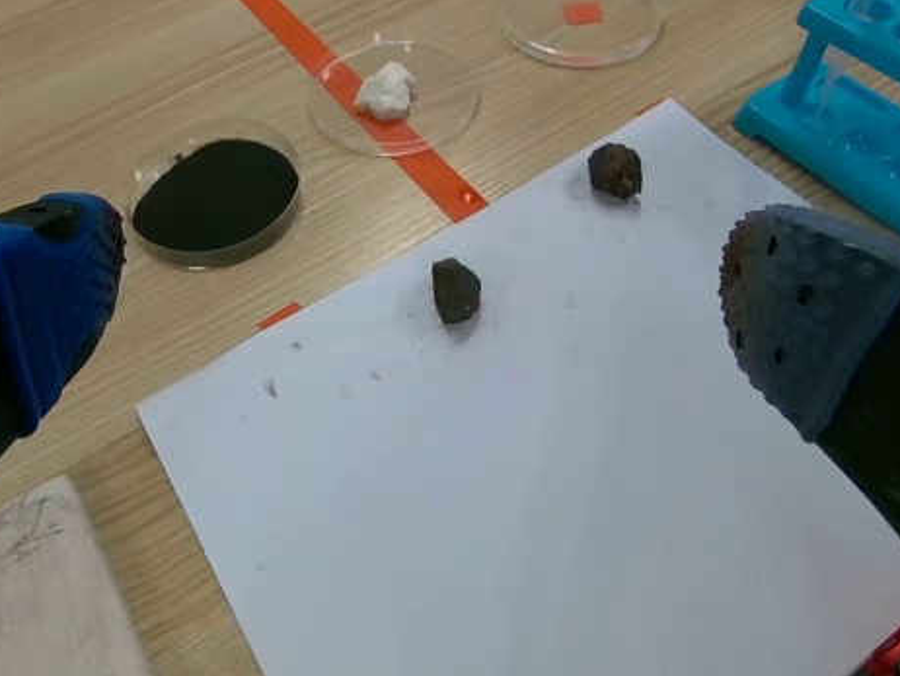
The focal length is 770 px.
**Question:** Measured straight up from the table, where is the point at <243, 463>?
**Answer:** ~0.0 cm

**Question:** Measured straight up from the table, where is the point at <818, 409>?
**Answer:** ~18.9 cm

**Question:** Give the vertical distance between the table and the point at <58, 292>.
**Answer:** ~20.1 cm

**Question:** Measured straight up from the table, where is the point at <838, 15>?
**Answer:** ~7.4 cm

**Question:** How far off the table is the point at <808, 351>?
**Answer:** ~19.2 cm

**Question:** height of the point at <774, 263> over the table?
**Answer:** ~19.4 cm

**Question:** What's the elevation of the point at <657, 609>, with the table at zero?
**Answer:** ~0.0 cm

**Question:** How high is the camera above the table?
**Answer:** ~28.0 cm

